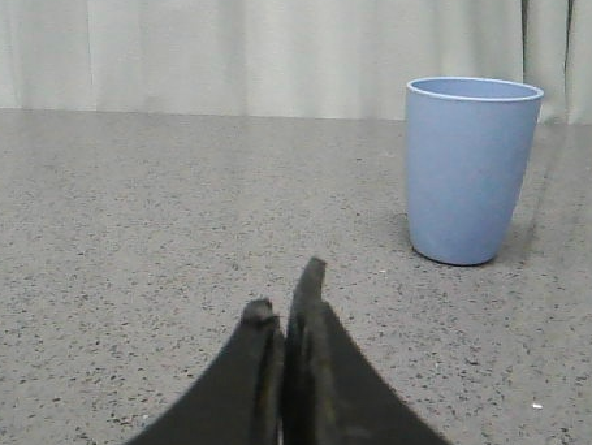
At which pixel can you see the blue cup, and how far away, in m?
(x=470, y=169), 0.362 m
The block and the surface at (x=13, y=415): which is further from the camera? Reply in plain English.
I can't find the block in this picture.
